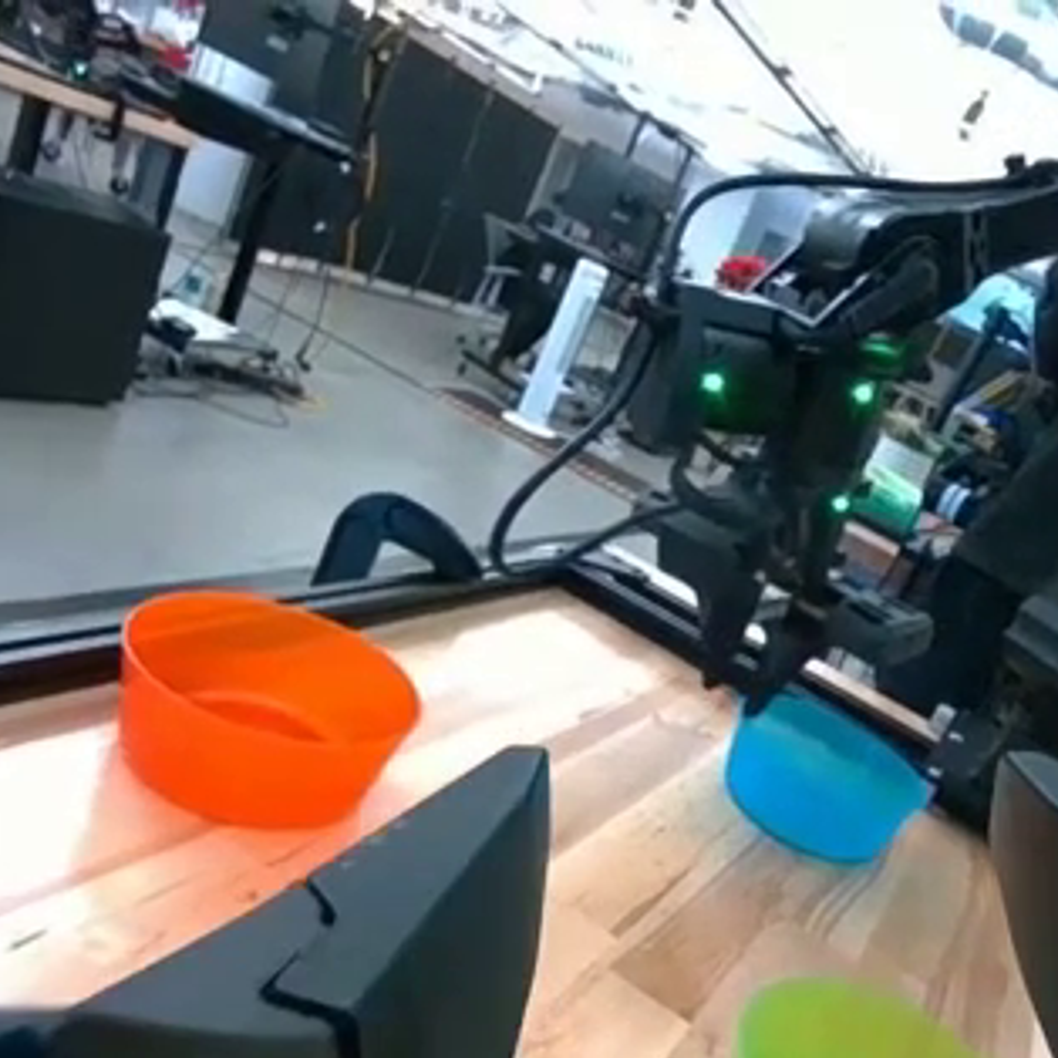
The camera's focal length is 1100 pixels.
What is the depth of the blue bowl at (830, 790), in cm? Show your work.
True size ~ 10.9 cm
Edge pixels: (740, 721), (892, 839)
Apparent size = sqrt((892 - 740)**2 + (839 - 721)**2) = 192 px
Depth = focal length * true size / apparent size = 1100 * 10.9 / 192 = 62.4 cm
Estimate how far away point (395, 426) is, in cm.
488.3
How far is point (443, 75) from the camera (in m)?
4.885
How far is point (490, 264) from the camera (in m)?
5.202
